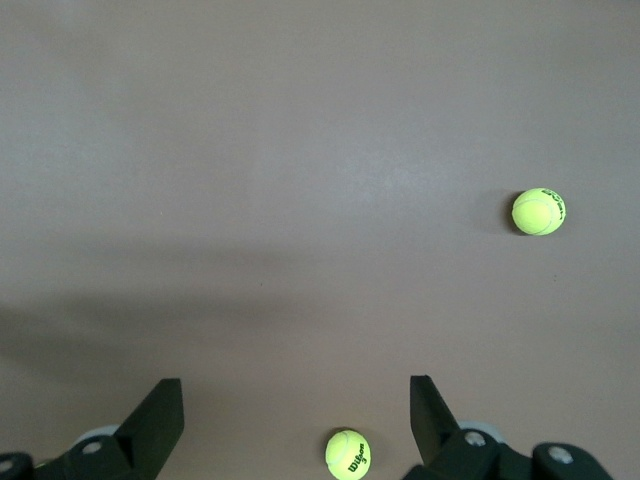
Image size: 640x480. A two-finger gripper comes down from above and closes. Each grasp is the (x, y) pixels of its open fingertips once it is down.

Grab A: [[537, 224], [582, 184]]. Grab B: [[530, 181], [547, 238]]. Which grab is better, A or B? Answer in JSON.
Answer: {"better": "B", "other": "finger_hits_object"}

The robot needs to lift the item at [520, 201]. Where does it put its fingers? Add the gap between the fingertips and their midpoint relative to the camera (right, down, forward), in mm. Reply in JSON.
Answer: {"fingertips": [[530, 241], [537, 182]], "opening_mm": 85, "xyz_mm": [301, -42, 546]}

